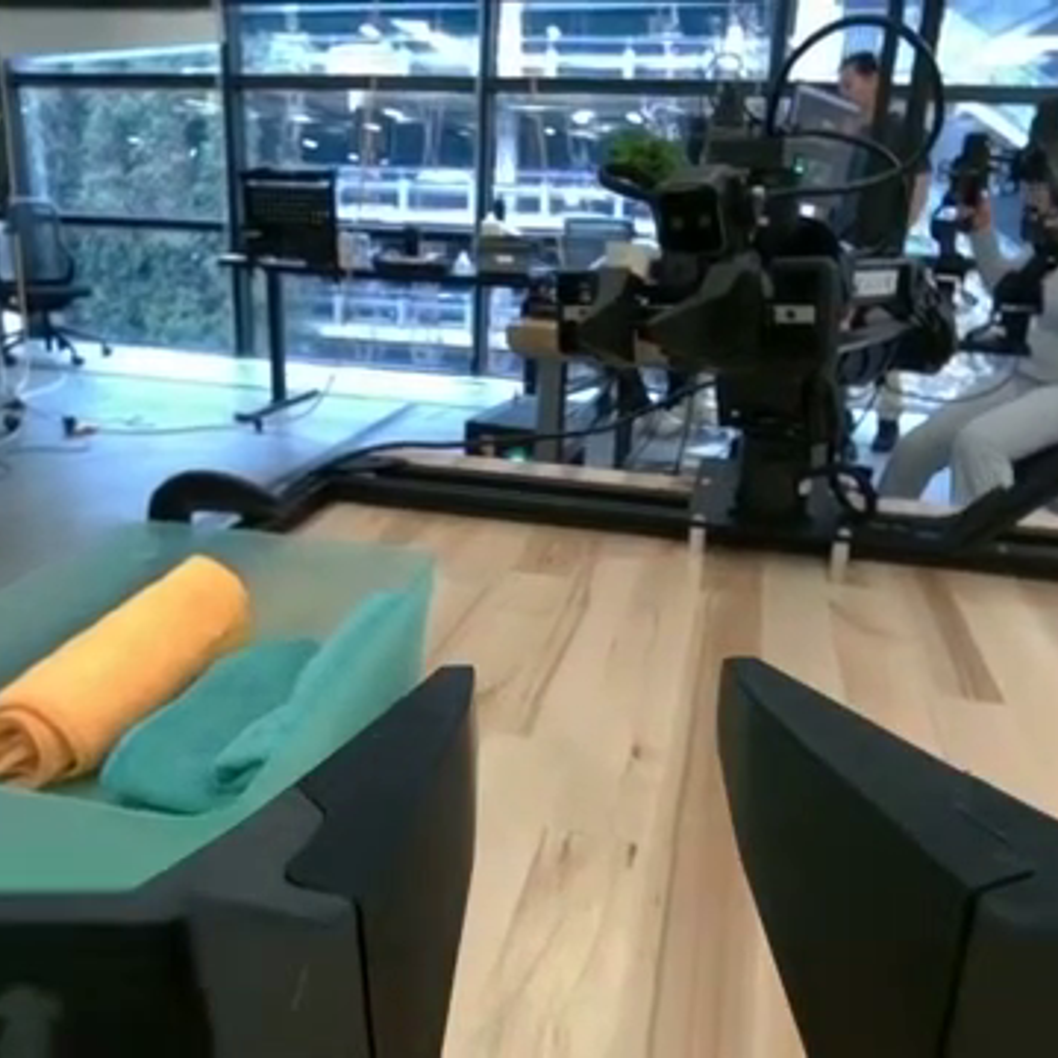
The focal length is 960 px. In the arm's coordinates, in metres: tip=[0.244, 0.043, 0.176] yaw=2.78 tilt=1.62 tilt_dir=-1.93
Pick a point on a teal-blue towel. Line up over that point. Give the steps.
Teal-blue towel: pixel (160, 777)
Where the gripper would land: below the picture
Offset right in the picture ≈ -0.132 m
Offset up in the picture ≈ 0.213 m
Picture right, in the arm's axes = (cos(yaw), sin(yaw)) = (cos(2.78), sin(2.78)) = (-0.935, 0.354)
Picture up, in the arm's axes = (-sin(yaw), cos(yaw)) = (-0.354, -0.935)
Move = offset right × picture right + offset up × picture up = -0.132 × (-0.935, 0.354) + 0.213 × (-0.354, -0.935) = (0.048, -0.246) m
Target = tip + move = (0.244, 0.043) + (0.048, -0.246) = (0.292, -0.203) m
Length of the move = √(0.048² + (-0.246)²) = 0.251 m
Lined up before the move (within 0.02 m)? 0.251 ≥ 0.02, so no
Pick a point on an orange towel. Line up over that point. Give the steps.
Orange towel: pixel (42, 733)
Where the gripper would land: below the picture
Offset right in the picture ≈ -0.178 m
Offset up in the picture ≈ 0.220 m
Picture right, in the arm's axes = (cos(yaw), sin(yaw)) = (cos(2.78), sin(2.78)) = (-0.935, 0.354)
Picture up, in the arm's axes = (-sin(yaw), cos(yaw)) = (-0.354, -0.935)
Move = offset right × picture right + offset up × picture up = -0.178 × (-0.935, 0.354) + 0.220 × (-0.354, -0.935) = (0.089, -0.269) m
Target = tip + move = (0.244, 0.043) + (0.089, -0.269) = (0.333, -0.226) m
Length of the move = √(0.089² + (-0.269)²) = 0.283 m
Lined up before the move (within 0.02 m)? 0.283 ≥ 0.02, so no
